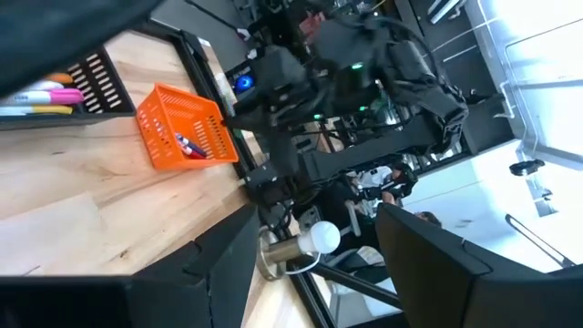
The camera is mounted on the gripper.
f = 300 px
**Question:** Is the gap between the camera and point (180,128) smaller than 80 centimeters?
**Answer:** yes

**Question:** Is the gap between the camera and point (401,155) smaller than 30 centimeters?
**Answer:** no

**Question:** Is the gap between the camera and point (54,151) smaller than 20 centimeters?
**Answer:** no

